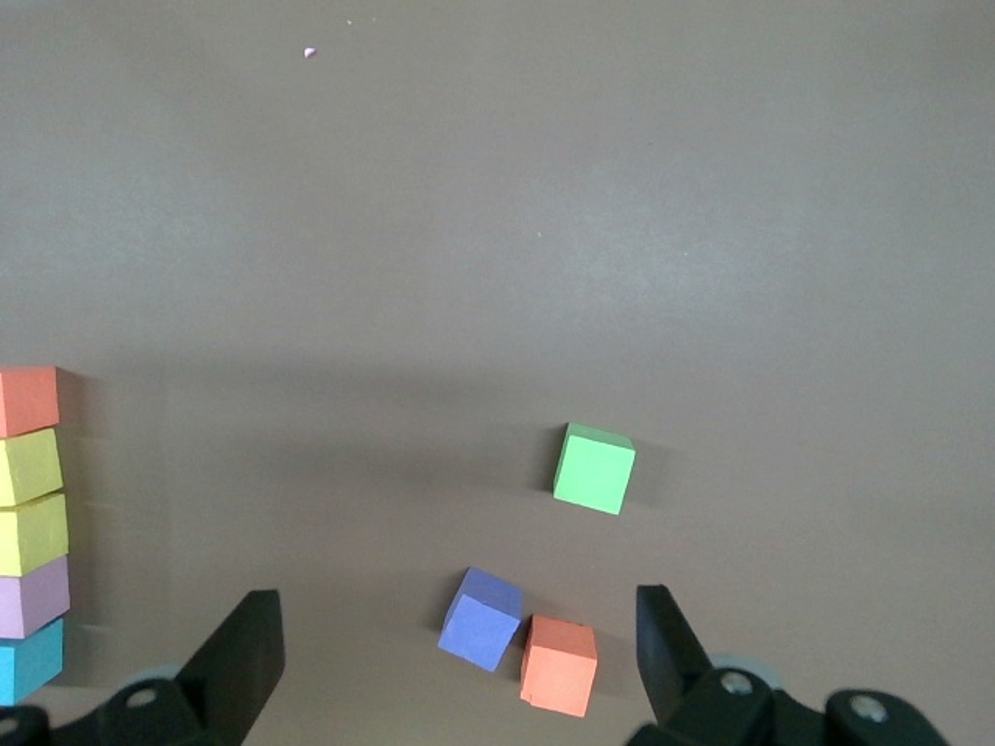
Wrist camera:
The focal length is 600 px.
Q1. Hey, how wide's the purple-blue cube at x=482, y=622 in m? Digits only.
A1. 0.060

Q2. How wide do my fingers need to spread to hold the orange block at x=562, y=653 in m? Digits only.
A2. 0.067

